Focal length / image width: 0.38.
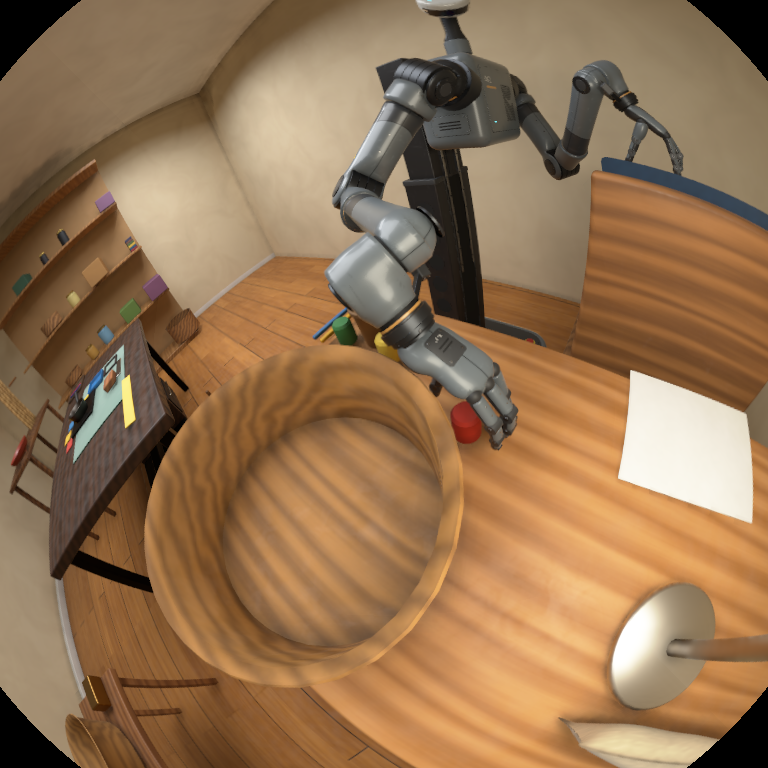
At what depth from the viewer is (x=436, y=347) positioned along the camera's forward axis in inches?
12.11

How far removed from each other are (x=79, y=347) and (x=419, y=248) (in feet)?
12.121

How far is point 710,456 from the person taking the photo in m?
0.249

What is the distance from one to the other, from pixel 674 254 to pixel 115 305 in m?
3.885

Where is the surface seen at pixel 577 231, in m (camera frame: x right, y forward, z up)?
(1.070, 1.232, 0.843)

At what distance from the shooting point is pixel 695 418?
0.297m

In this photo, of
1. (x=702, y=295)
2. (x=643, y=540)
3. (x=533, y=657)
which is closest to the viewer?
(x=533, y=657)

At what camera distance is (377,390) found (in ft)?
1.300

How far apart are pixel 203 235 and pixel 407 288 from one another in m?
3.800

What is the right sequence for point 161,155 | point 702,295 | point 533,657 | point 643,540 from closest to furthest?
point 533,657, point 643,540, point 702,295, point 161,155

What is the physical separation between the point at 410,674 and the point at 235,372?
2.194 m

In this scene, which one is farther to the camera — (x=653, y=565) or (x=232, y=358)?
(x=232, y=358)

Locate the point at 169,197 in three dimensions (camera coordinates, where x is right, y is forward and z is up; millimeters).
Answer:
(-2486, 2287, 2162)

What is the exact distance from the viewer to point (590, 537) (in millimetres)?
277

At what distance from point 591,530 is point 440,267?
830 millimetres

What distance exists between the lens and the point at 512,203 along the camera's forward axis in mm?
1381

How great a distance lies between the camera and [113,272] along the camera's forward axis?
6.570 feet

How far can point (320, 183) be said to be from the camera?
2.179 meters

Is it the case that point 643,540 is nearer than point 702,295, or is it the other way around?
point 643,540

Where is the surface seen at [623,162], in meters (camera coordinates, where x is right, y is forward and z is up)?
(0.422, 0.288, 0.390)

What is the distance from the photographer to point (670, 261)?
0.290 metres

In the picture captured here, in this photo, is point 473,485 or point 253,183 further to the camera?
point 253,183

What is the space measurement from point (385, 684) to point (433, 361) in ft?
1.313
